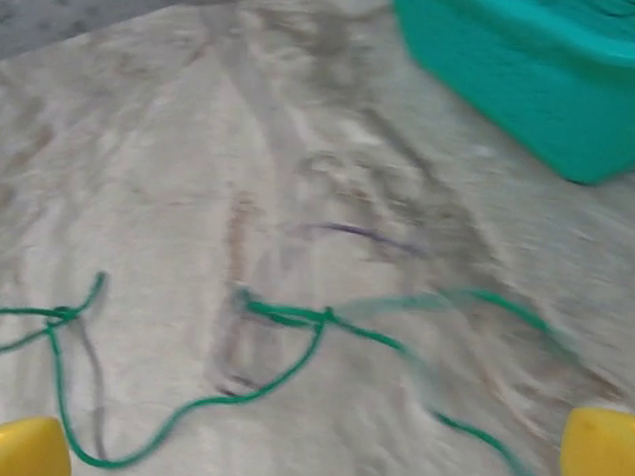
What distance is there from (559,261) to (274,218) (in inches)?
6.18

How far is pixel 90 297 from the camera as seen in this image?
28.9 cm

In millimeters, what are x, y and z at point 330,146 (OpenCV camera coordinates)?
(9, -61, 359)

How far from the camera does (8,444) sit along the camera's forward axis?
79 mm

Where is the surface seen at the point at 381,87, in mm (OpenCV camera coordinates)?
(48, -112, 402)

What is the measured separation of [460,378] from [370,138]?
0.180 meters

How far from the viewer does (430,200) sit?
316mm

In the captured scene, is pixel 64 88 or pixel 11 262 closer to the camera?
pixel 11 262

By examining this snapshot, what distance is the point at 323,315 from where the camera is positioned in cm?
26.9

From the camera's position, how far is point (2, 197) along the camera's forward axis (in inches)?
13.98

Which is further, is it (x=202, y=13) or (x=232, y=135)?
(x=202, y=13)

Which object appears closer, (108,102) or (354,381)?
(354,381)

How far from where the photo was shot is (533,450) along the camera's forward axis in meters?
0.215

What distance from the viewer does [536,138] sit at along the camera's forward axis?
315 mm

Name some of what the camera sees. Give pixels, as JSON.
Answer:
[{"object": "green cable", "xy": [293, 315]}]

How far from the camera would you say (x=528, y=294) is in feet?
0.871

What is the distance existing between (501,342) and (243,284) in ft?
0.431

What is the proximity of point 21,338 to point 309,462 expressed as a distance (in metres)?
0.165
